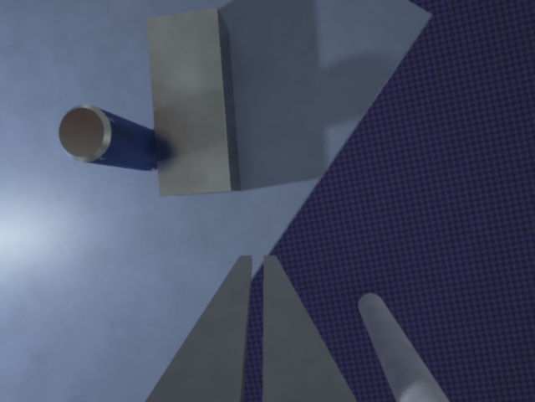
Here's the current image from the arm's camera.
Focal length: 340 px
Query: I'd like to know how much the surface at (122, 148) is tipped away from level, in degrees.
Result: 90 deg
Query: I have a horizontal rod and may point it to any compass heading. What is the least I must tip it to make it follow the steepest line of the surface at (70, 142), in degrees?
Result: 0 deg
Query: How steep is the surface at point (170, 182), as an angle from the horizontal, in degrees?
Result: 0 deg
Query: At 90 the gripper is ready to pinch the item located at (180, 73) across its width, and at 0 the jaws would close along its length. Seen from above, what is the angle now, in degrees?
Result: 86 deg
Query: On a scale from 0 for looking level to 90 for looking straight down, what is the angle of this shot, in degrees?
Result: 82 deg
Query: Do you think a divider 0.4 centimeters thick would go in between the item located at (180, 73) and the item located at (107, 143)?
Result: Yes
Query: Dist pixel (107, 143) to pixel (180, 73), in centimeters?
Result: 12.3 centimeters
